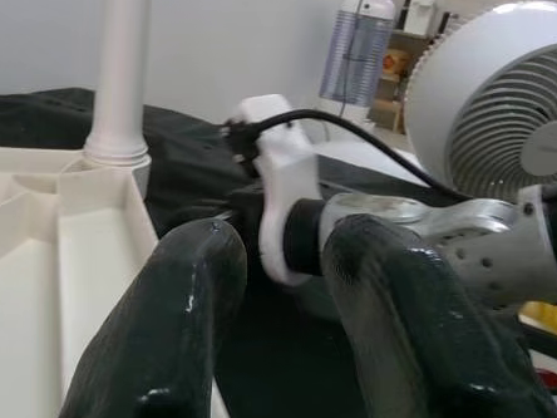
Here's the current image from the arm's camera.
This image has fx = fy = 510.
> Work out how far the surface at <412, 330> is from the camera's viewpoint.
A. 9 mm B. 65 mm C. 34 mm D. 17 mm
B
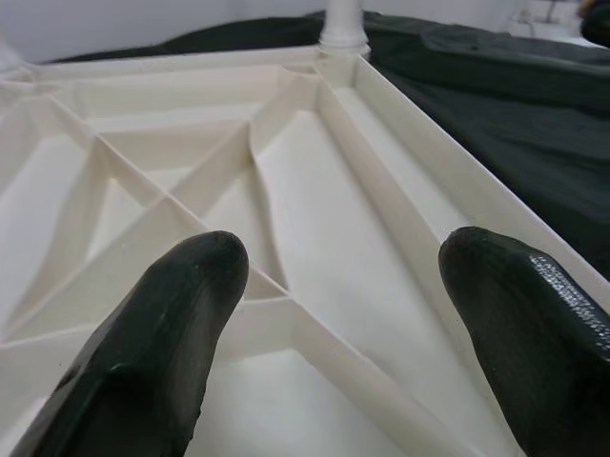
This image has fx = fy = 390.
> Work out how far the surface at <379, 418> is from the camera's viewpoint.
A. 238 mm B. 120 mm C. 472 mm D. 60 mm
B
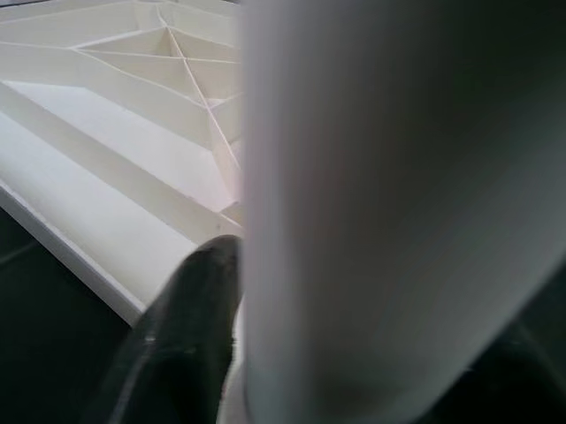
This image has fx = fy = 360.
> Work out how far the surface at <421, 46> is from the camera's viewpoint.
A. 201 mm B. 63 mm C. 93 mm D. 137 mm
C
